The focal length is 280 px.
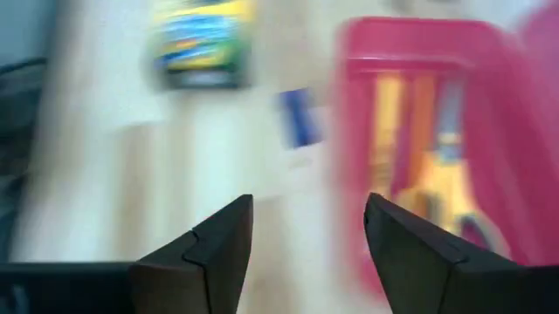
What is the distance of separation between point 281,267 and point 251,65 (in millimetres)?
181

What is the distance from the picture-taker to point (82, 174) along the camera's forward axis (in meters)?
0.229

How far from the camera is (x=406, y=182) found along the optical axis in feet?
0.733

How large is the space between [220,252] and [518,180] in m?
0.256

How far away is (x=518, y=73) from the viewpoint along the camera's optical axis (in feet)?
0.868

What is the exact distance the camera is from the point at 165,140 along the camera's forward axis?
0.789ft

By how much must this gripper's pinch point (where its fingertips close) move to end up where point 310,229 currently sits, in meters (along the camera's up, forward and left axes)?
(-0.035, 0.102, -0.011)

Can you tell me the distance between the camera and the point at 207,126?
9.68 inches

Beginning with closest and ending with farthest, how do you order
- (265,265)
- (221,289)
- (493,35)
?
(221,289) < (265,265) < (493,35)

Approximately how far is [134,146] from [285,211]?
0.138 meters

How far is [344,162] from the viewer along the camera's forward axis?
23.0 centimetres

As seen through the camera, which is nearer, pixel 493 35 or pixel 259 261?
pixel 259 261

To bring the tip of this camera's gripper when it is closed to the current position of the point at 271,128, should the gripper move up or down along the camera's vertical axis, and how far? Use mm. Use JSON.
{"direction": "up", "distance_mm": 44}

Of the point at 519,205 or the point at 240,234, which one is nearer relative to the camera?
the point at 240,234

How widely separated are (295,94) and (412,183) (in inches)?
4.87

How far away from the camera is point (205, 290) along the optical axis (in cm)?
6.0

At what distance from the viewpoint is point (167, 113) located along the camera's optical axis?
251mm

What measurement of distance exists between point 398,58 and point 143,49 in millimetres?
248

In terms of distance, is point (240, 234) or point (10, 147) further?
point (10, 147)

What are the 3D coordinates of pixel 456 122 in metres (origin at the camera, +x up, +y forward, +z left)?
(0.031, 0.244, -0.151)

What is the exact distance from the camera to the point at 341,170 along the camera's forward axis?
22.8 centimetres

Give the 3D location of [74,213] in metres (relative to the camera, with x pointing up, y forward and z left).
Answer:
(-0.042, 0.217, 0.159)

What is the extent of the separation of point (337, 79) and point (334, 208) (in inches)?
4.74

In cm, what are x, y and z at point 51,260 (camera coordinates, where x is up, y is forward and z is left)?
(-7.4, 20.2, 16.5)

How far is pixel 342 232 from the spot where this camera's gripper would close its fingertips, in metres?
0.113

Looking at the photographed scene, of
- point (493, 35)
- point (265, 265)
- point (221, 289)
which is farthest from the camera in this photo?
point (493, 35)

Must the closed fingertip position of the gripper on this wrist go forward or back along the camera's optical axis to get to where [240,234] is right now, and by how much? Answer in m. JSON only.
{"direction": "back", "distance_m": 0.025}
